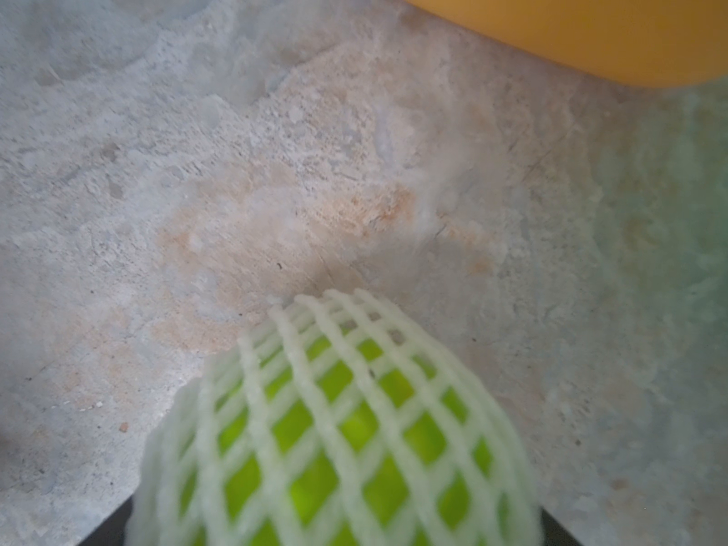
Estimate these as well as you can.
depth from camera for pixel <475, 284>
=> Roughly 113 millimeters.
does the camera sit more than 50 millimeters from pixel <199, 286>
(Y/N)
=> Y
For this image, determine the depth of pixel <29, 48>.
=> 103 millimeters or so.
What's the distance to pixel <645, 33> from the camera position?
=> It's about 86 millimeters away.
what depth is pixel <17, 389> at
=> Pixel <17, 389> sits about 100 millimeters away.
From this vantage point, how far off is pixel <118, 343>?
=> 103 millimeters, roughly.
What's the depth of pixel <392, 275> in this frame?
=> That's 111 millimeters.
